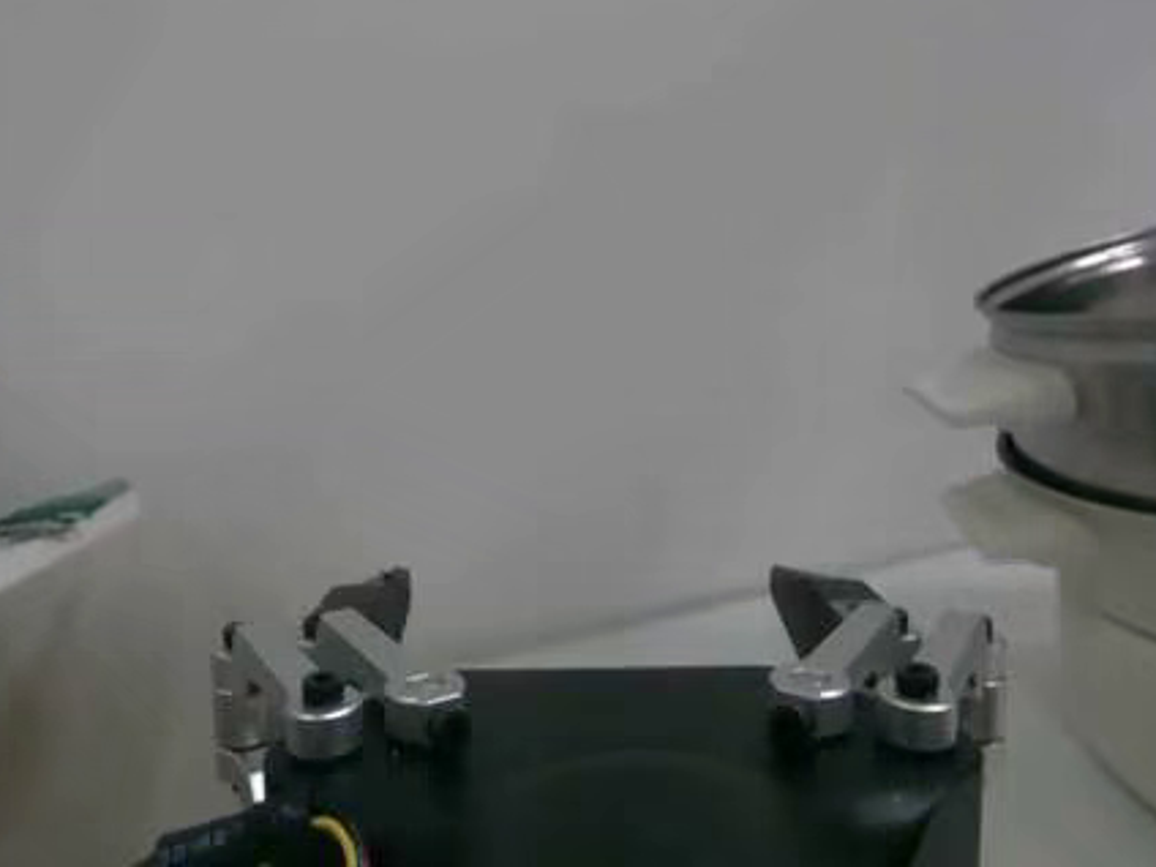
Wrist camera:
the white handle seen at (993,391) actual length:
0.07 meters
